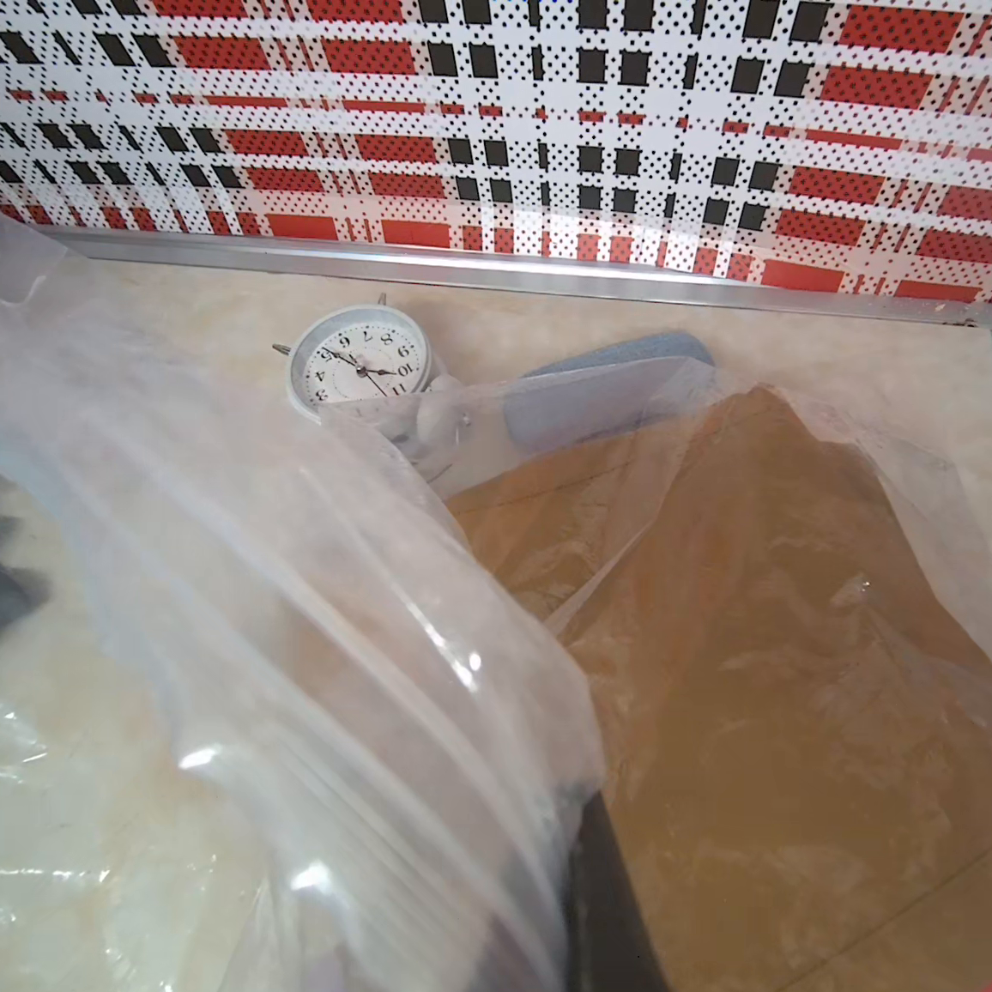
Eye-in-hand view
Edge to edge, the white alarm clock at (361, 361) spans 102mm.
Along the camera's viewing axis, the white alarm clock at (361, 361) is 428mm out.
